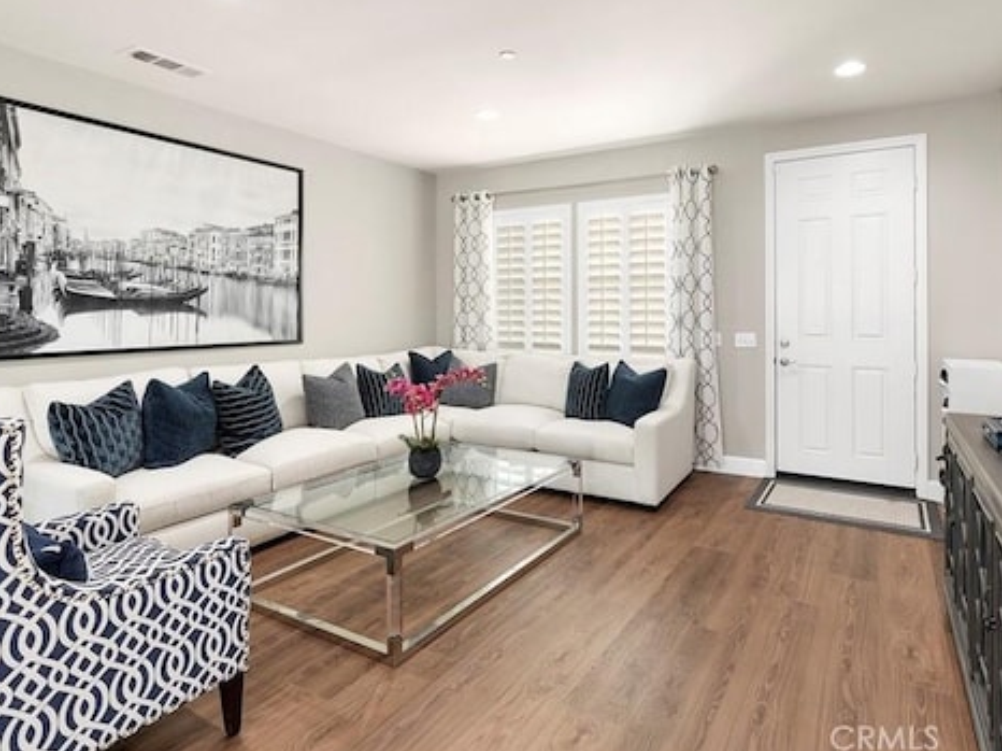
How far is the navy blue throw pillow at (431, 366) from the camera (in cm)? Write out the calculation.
Edges: (408, 356), (453, 356)
Real span ≈ 39.6 cm
Apparent span = 453 - 408 = 45 px
Focal length ≈ 600 px
Distance = focal length * real span / apparent span = 600 * 39.6 / 45 = 528.0 cm
